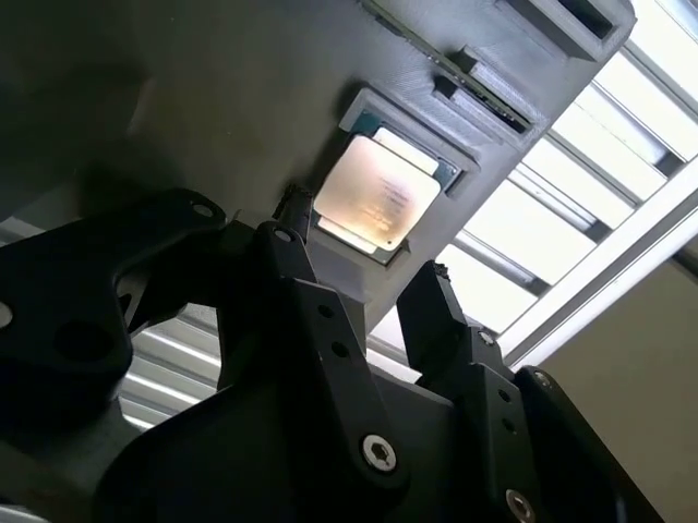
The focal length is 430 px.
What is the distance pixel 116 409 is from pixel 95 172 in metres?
0.153

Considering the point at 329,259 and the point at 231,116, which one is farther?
the point at 329,259

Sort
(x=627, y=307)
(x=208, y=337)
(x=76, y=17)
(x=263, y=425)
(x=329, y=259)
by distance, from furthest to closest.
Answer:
(x=627, y=307)
(x=208, y=337)
(x=329, y=259)
(x=76, y=17)
(x=263, y=425)

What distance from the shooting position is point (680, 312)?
0.469 meters

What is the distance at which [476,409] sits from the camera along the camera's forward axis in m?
0.087

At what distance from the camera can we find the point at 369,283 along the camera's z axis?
0.214 m

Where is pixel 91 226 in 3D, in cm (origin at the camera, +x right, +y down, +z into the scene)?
(-5.0, -0.7, 8.4)

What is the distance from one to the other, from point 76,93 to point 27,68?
18 millimetres

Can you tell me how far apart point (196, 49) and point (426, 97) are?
8.9 centimetres

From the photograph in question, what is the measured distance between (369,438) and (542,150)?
16.7cm

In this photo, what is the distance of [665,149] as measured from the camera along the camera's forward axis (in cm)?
18.9

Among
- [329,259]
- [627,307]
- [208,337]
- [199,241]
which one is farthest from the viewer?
[627,307]

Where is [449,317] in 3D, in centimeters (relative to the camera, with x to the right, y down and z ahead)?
(3.1, 1.7, 13.0)

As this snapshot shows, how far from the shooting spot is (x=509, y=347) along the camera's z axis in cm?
24.8

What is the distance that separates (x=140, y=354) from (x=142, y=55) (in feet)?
0.543

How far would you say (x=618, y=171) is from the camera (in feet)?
0.636

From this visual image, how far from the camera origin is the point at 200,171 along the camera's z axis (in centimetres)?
18.4

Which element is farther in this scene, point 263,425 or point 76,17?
point 76,17

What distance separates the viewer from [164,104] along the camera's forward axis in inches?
6.63

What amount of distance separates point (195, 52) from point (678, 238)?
0.235 meters

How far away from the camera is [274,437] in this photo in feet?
0.220

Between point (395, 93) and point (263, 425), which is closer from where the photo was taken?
point (263, 425)

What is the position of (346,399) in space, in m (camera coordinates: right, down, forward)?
(0.000, 0.022, 0.067)
